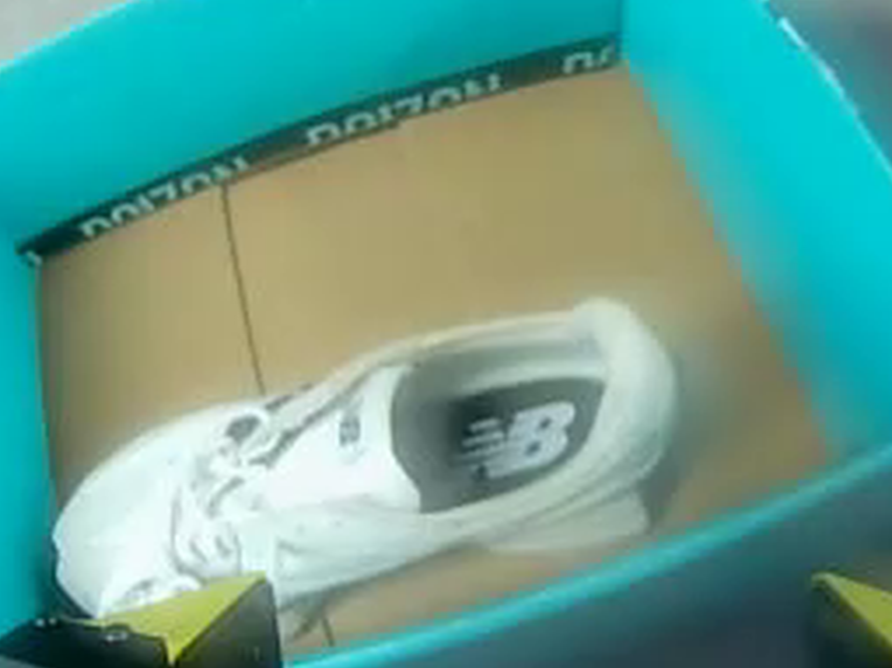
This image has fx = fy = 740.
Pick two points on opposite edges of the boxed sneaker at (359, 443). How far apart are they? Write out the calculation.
Actual span ≈ 7.3 cm
Opposite edges: (343, 370), (389, 571)
Apparent span = √((389 - 343)² + (571 - 370)²) = 206 px
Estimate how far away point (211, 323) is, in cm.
37.2
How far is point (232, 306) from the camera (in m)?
0.38
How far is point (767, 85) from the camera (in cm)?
28.0
